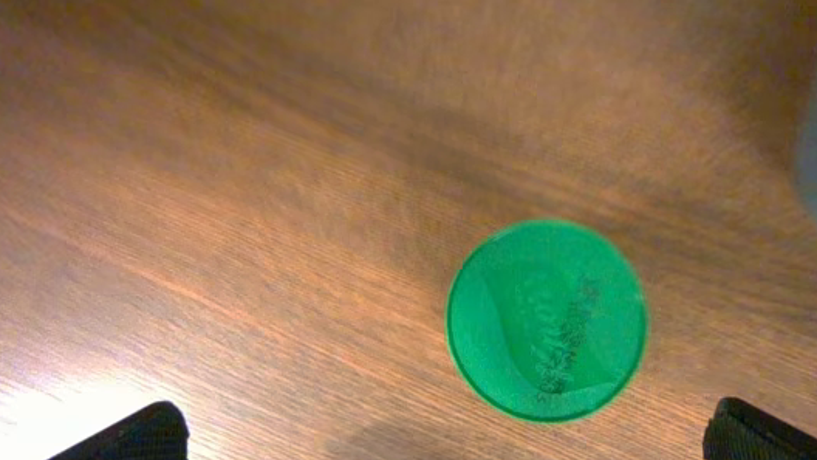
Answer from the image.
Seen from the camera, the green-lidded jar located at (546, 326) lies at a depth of 16 cm.
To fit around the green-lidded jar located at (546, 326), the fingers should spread 6 cm.
